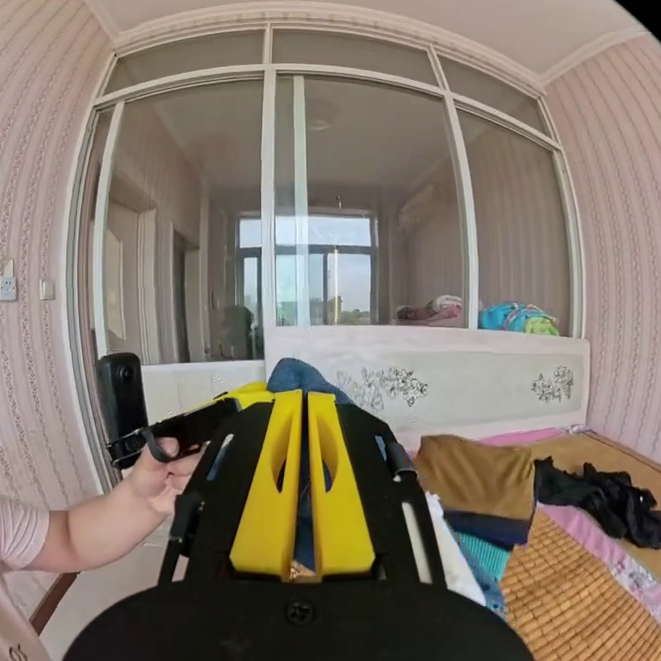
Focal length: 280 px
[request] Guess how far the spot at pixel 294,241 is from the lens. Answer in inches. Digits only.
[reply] 46.7
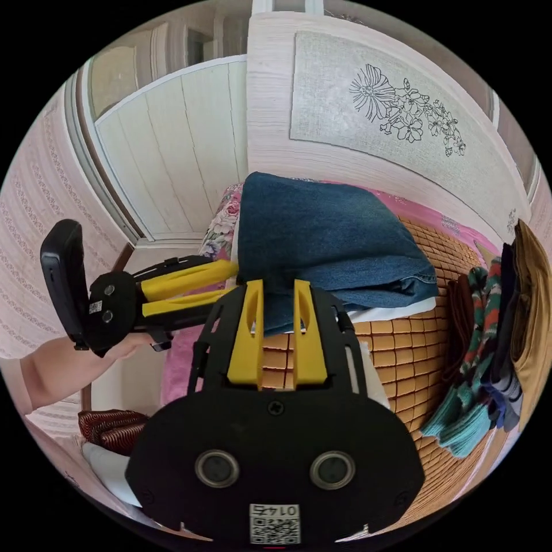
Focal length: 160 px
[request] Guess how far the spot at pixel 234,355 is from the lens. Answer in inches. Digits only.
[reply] 2.7
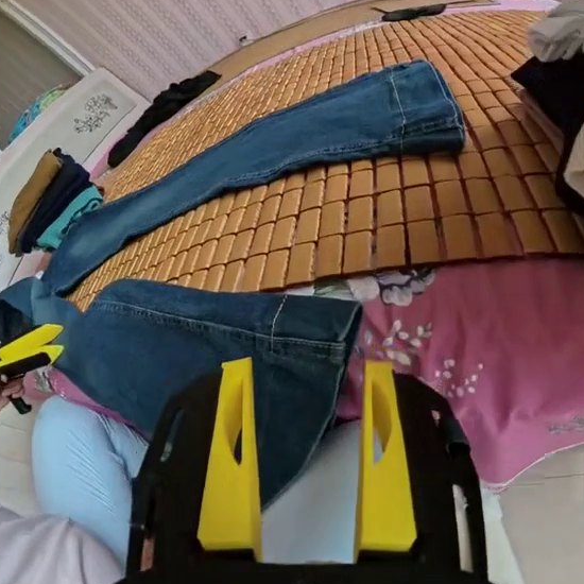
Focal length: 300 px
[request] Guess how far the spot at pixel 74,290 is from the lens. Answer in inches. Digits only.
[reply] 22.2
